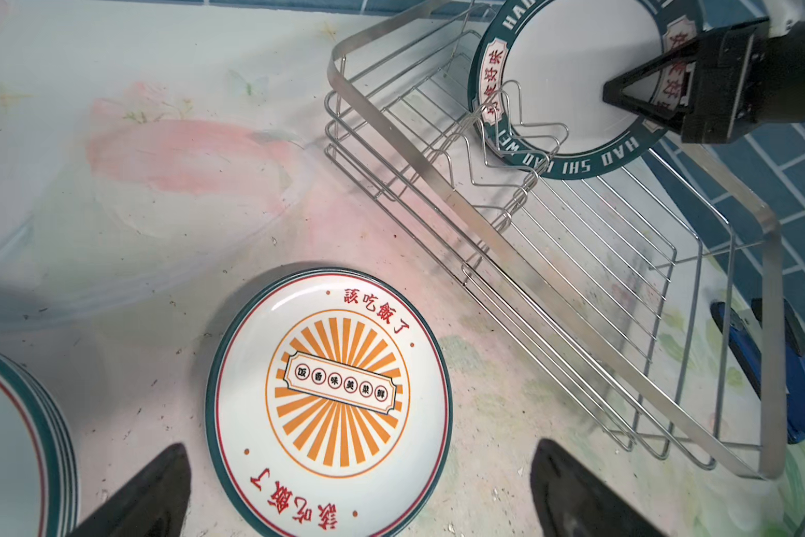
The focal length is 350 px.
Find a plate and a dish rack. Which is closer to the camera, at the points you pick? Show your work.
Plate: at (328, 391), depth ≈ 26.5 cm
Dish rack: at (563, 255), depth ≈ 41.0 cm
Compare the depths: 26.5 < 41.0
Closer to the camera: plate
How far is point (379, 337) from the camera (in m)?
0.292
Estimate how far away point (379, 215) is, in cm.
34.7
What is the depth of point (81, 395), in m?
0.220
